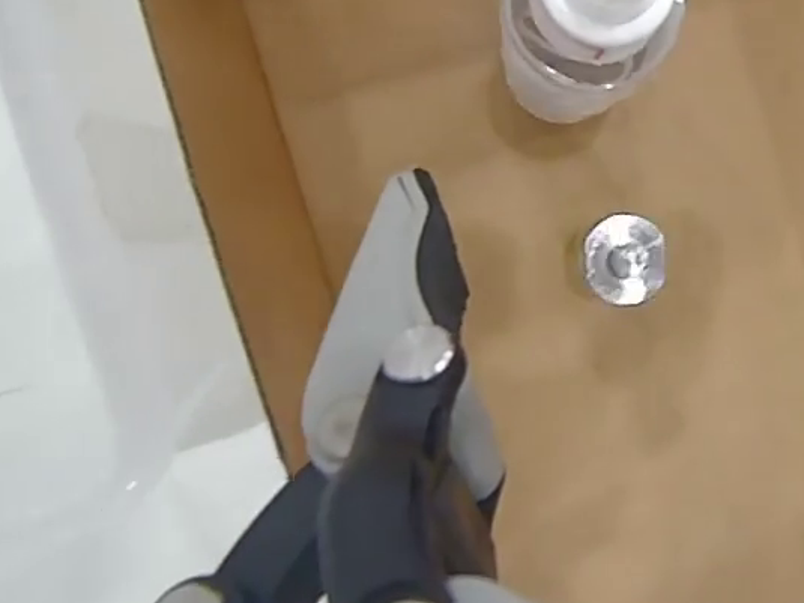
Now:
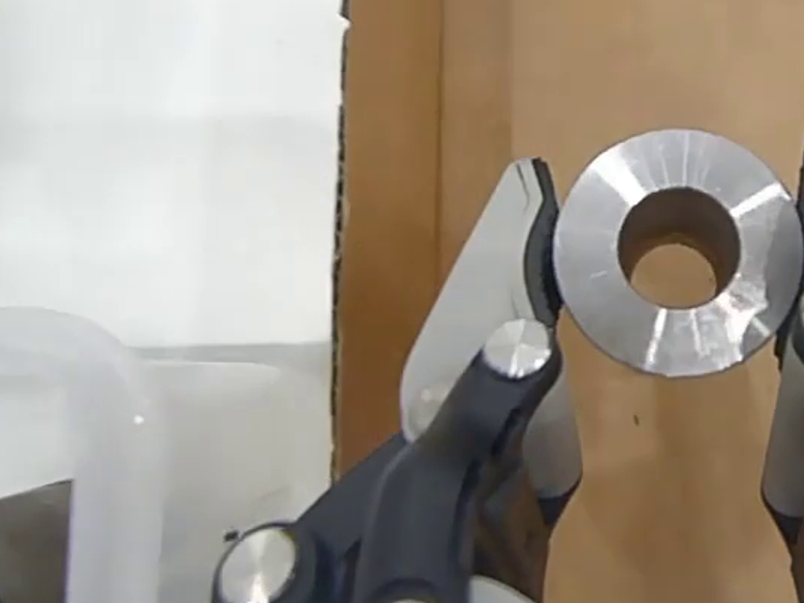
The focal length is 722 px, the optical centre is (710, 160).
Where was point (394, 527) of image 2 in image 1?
on the gripper
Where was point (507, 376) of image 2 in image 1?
on the gripper
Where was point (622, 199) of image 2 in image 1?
out of view
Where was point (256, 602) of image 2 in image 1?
on the gripper
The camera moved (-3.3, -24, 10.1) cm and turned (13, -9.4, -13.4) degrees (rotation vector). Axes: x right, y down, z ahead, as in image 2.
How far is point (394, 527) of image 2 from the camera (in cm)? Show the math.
Match in image 1: it moves with the camera, so can't triangulate
Estimated depth ≈ 6.7 cm
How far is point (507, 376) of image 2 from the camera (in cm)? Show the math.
Match in image 1: it moves with the camera, so can't triangulate
Estimated depth ≈ 8.4 cm
